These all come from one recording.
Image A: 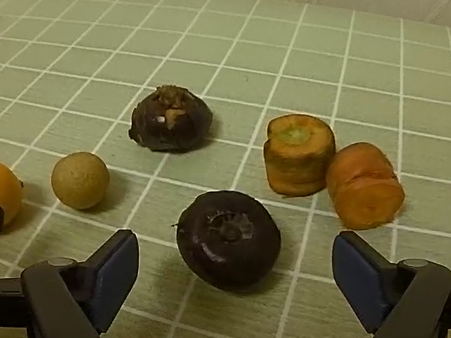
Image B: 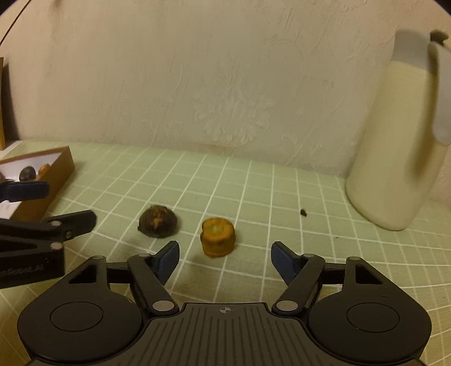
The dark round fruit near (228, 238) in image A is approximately 4.0 centimetres in width.
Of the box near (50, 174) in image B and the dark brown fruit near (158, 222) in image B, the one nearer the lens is the dark brown fruit.
